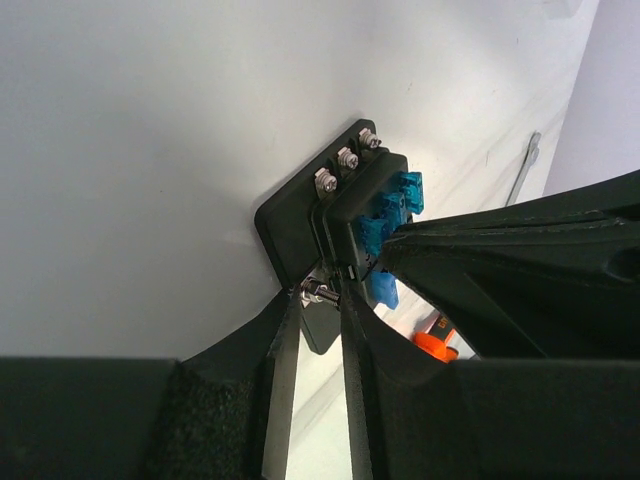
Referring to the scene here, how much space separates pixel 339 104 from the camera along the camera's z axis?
0.470 ft

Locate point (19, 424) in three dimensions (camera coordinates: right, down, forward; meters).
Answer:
(-0.024, 0.015, 0.031)

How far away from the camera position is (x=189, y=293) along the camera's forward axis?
113 mm

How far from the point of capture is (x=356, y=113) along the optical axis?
0.504ft

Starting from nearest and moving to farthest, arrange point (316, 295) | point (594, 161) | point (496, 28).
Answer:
point (316, 295)
point (496, 28)
point (594, 161)

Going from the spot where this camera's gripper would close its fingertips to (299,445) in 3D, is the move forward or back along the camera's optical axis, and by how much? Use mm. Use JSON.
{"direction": "forward", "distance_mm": 47}

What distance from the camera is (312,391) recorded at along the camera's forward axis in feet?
0.63

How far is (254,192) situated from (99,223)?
47 mm

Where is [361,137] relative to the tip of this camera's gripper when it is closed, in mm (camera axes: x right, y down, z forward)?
(22, -58, 0)

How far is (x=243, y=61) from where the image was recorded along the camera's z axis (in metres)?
0.10

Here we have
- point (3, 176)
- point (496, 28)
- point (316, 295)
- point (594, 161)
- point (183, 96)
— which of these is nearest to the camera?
point (3, 176)

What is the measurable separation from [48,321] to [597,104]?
679 mm

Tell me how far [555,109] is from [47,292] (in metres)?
0.57

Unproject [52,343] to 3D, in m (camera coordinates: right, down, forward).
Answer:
(-0.060, 0.023, 0.087)

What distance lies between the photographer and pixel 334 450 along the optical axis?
236 mm

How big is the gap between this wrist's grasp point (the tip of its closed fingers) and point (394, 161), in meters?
0.06

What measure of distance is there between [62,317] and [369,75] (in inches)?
5.16

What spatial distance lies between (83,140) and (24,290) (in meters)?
0.03

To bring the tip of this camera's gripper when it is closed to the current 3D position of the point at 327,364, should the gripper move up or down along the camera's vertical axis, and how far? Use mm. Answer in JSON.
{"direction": "down", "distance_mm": 43}

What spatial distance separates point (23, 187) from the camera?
7.5cm

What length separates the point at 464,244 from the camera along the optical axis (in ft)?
0.36

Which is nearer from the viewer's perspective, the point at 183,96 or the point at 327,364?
the point at 183,96

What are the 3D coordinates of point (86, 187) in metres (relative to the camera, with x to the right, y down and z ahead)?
(-0.050, -0.012, 0.083)

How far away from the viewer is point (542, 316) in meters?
0.10

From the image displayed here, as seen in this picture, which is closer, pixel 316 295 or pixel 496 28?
pixel 316 295

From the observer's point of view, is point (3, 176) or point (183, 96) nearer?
point (3, 176)

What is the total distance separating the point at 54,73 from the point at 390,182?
0.356 feet
